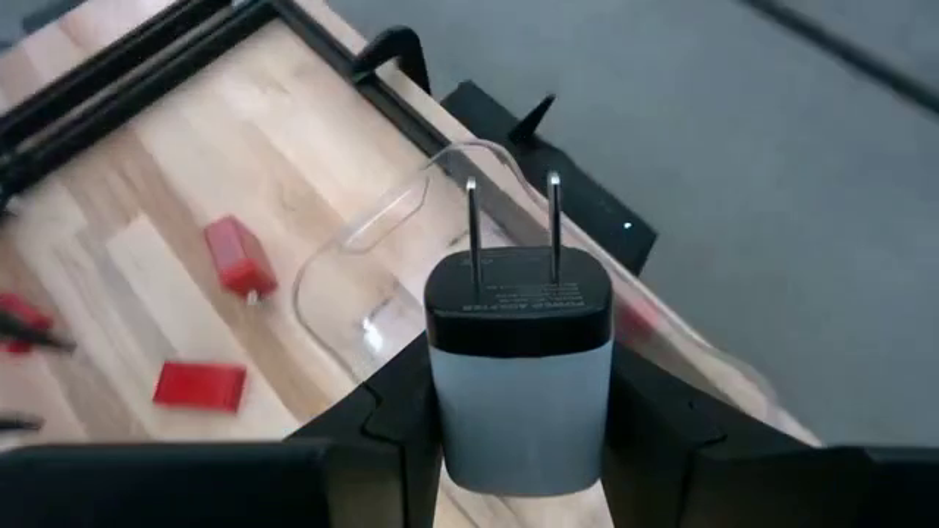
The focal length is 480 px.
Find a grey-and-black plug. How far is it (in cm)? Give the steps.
Location: (517, 299)
Edge pixels: (430, 343), (610, 330)
Span in pixels = sqrt((610 - 430)^2 + (343 - 330)^2) = 180 px
Physical span: about 2.9 cm
Depth = focal length * physical span / span in pixels = 480 * 2.9 / 180 = 7.7 cm
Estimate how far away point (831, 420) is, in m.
1.090
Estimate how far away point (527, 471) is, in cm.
7.9
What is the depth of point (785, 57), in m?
1.445
